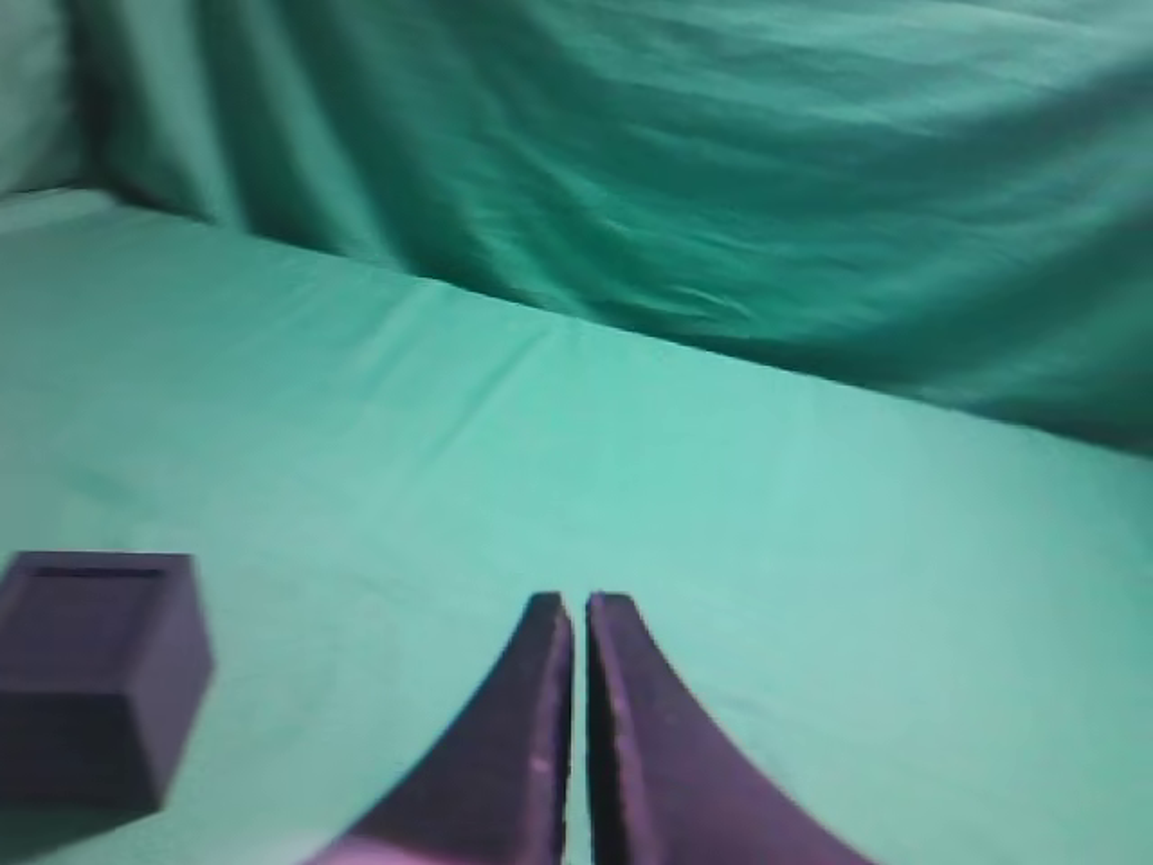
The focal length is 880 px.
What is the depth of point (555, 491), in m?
0.588
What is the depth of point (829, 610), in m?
0.508
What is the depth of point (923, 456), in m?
0.637
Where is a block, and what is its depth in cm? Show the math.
Position in the image: (105, 653)
Endpoints: (107, 554), (107, 808)
Apparent span = 808 - 554 = 254 px
True span ≈ 10.7 cm
Distance from the camera = focal length · true span / apparent span = 880 · 10.7 / 254 = 37.1 cm
